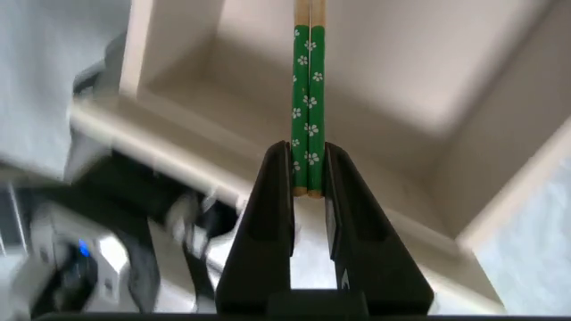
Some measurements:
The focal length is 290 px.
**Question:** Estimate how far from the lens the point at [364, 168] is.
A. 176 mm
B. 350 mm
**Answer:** B. 350 mm

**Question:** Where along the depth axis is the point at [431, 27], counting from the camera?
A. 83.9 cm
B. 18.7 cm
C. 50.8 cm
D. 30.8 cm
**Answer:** D. 30.8 cm

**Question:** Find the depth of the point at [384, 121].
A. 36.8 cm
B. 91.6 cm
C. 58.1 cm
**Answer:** A. 36.8 cm

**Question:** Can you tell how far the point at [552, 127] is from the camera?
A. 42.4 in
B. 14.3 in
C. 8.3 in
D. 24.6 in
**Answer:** C. 8.3 in

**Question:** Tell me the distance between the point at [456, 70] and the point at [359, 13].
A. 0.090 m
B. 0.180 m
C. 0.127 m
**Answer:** C. 0.127 m

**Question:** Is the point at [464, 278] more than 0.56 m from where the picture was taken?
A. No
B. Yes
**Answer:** A. No

